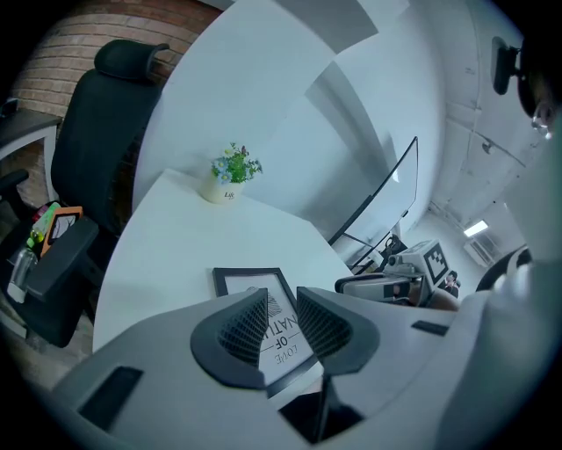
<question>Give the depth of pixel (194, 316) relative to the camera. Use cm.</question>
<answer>5.8 cm</answer>
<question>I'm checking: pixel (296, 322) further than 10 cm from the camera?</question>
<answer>yes</answer>
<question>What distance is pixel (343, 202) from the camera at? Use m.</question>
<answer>1.185 m</answer>
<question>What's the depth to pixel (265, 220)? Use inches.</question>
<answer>19.7 in</answer>
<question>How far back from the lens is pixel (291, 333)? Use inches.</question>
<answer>7.5 in</answer>
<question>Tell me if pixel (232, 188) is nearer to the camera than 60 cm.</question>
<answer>yes</answer>
